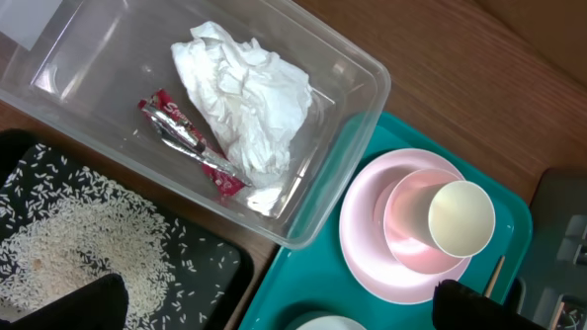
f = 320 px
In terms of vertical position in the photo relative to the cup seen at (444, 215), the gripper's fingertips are further down.
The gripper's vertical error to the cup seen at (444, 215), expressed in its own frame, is 11 cm down.
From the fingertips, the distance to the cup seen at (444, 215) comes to 28 cm.
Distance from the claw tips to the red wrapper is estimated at 26 cm.
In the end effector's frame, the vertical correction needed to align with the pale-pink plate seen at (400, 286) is 22 cm down.
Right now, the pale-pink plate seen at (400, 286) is 35 cm from the gripper tips.
